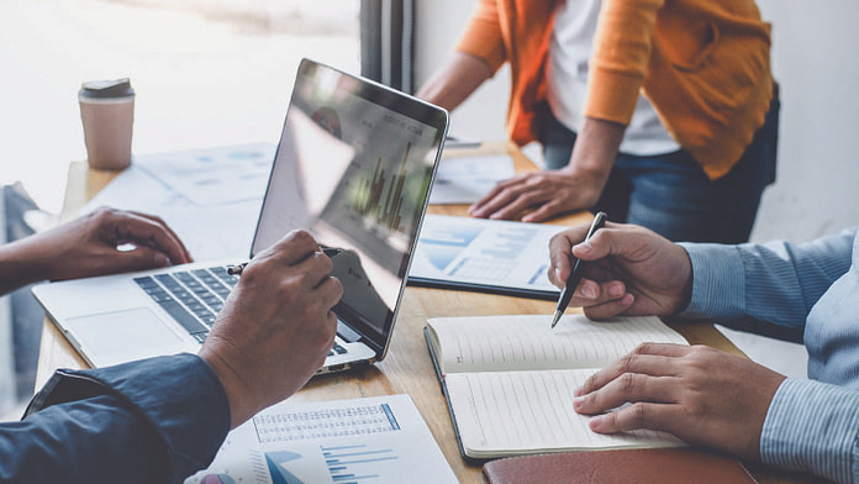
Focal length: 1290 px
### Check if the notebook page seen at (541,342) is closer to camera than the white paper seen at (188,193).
yes

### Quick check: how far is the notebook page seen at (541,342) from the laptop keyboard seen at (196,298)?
30.3 centimetres

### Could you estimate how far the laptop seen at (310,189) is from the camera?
111.8 centimetres

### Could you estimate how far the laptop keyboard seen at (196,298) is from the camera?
111.0 centimetres

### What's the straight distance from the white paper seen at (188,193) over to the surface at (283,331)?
54.7 centimetres

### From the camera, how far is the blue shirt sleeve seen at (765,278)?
113.9 centimetres

